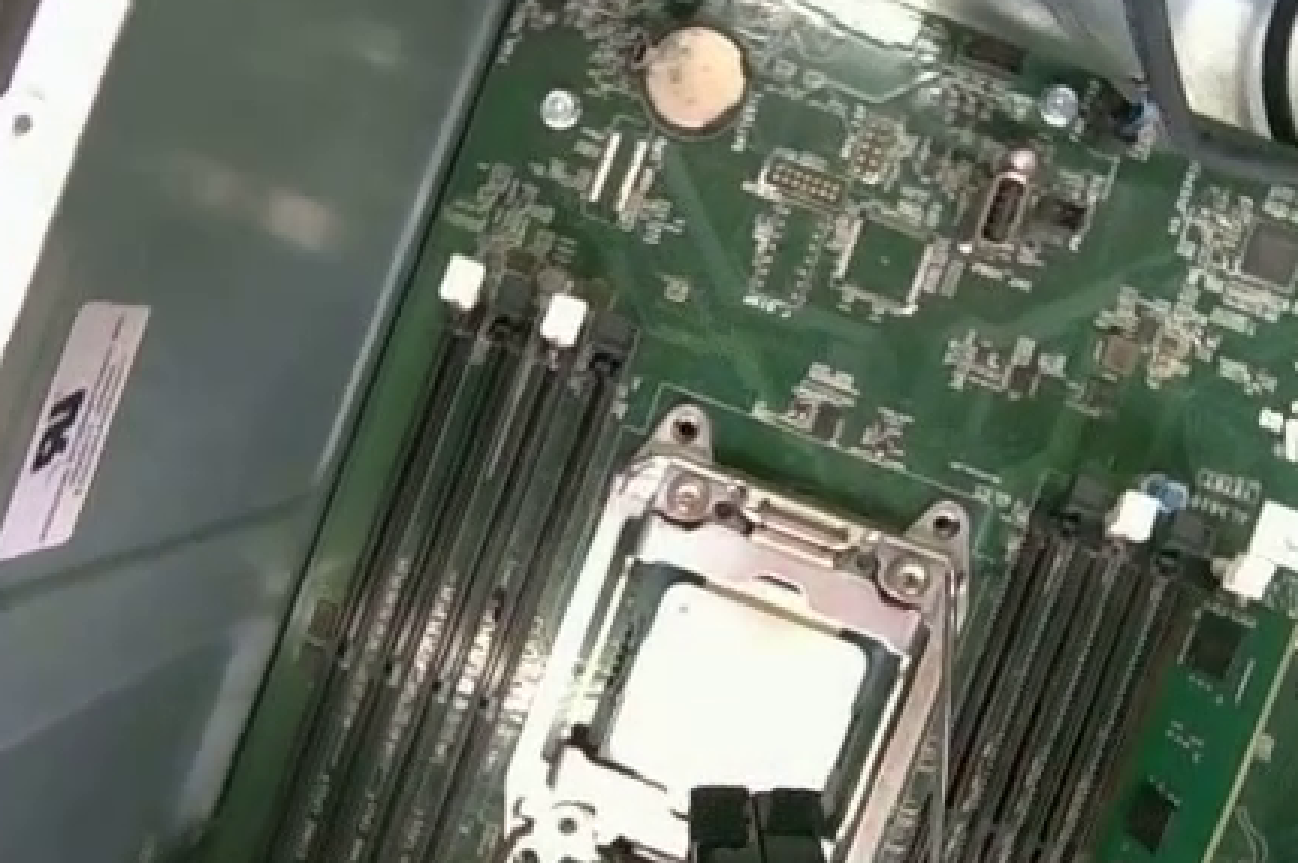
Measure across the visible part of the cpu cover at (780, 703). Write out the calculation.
Actual size ≈ 7.7 cm
Edges: (561, 629), (921, 751)
Size in pixels = sqrt((921 - 561)^2 + (751 - 629)^2) = 380 px
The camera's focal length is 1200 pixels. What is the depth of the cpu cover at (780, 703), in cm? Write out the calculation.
Distance from the camera = focal length * actual size / size in pixels = 1200 * 7.7 / 380 = 24.3 cm
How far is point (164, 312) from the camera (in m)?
0.146
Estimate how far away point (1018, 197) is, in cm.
23.0
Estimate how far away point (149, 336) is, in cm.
14.4
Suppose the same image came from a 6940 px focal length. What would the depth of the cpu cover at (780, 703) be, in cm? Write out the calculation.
Distance from the camera = focal length * actual size / size in pixels = 6940 * 7.7 / 380 = 140.6 cm
